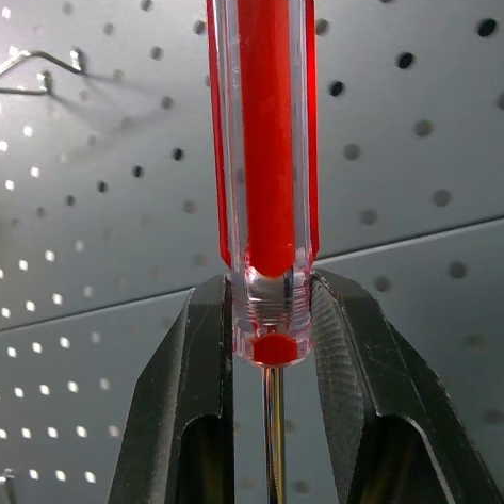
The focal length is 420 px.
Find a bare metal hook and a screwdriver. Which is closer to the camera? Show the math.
Bare metal hook: pixel (77, 66), depth ≈ 21.7 cm
Screwdriver: pixel (261, 35), depth ≈ 8.1 cm
Compare the depths: 8.1 < 21.7
Answer: screwdriver
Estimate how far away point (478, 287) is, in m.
0.151
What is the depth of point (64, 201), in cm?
23.1
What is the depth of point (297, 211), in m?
0.092
